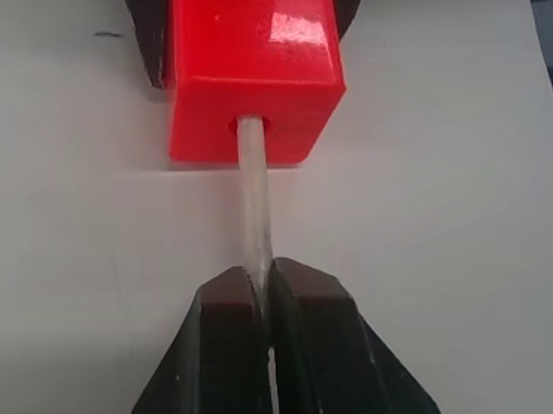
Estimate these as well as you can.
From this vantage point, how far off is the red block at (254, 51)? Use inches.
4.0 in.
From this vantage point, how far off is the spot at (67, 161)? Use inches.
4.7 in.
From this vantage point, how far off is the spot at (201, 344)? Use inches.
2.7 in.
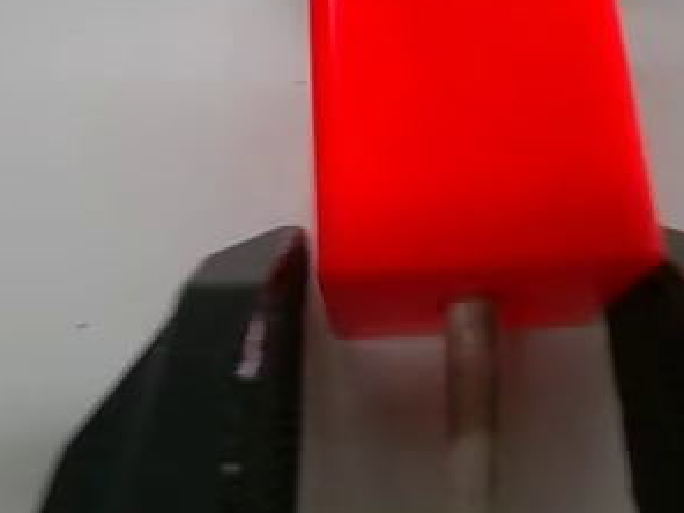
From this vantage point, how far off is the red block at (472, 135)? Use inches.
3.1 in.
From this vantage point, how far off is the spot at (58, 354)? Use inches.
3.9 in.
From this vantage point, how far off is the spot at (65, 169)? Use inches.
4.1 in.
